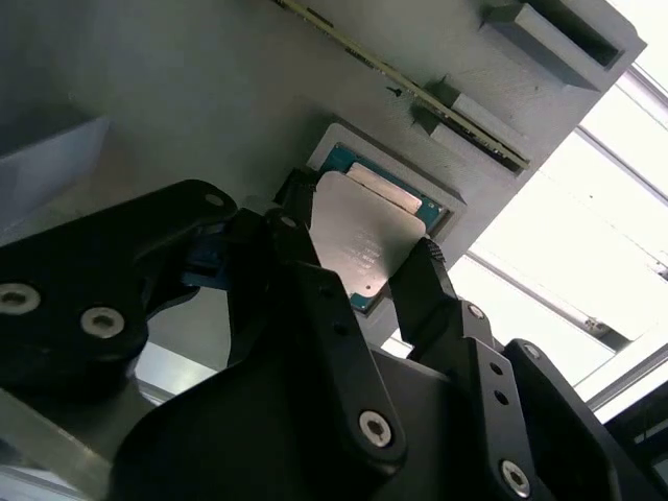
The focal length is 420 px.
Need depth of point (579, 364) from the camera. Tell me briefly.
Around 20.6 cm.
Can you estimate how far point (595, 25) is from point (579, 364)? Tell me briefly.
Around 16.2 cm, point to point.
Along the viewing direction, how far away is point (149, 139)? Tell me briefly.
14.8 cm.
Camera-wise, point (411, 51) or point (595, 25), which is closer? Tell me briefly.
Looks like point (595, 25).
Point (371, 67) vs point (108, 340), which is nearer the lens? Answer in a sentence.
Point (108, 340) is in front.
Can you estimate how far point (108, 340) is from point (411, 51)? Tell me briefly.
Straight line: 12.1 cm.
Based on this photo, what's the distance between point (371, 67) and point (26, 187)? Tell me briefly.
Close to 11.1 cm.
